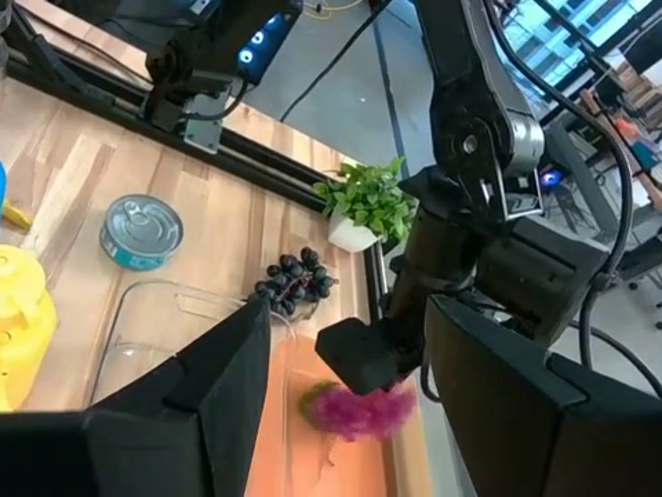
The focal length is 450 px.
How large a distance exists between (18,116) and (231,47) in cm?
26.5

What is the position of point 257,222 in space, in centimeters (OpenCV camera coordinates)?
(-10.7, -3.7, 64.6)

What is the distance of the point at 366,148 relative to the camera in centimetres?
281.6

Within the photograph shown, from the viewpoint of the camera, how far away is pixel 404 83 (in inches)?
152.53

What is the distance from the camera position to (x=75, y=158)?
52.7cm

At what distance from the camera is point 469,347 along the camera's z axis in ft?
0.27

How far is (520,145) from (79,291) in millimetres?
422

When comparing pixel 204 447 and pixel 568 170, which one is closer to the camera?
pixel 204 447

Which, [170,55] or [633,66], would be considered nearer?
[170,55]

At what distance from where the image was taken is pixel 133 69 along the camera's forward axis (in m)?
0.67

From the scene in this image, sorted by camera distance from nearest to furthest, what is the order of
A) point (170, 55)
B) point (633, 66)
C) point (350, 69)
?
point (170, 55), point (350, 69), point (633, 66)

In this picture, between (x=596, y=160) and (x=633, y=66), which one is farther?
(x=633, y=66)

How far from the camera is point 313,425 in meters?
0.51

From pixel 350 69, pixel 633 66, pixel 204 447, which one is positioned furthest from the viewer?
pixel 633 66

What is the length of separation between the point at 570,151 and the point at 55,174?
12.191 feet

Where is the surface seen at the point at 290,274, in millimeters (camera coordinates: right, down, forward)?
(-53, 32, 576)

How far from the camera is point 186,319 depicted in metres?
0.50

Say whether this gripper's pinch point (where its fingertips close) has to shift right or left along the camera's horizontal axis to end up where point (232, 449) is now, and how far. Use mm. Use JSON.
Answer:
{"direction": "left", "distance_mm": 23}

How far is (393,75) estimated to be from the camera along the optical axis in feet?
12.64

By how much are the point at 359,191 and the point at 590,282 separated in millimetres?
386

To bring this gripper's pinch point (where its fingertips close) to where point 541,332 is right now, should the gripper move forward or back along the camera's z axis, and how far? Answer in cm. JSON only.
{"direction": "forward", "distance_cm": 18.4}

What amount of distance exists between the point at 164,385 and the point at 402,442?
20.92 inches

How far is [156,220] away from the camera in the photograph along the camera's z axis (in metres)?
0.51

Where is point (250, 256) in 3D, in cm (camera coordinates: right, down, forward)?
(-10.9, 1.0, 60.3)

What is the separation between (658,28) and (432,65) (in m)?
4.73

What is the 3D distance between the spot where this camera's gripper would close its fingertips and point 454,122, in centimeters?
23.6

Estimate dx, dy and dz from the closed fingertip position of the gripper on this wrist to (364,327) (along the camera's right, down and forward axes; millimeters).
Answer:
(21, 48, 264)
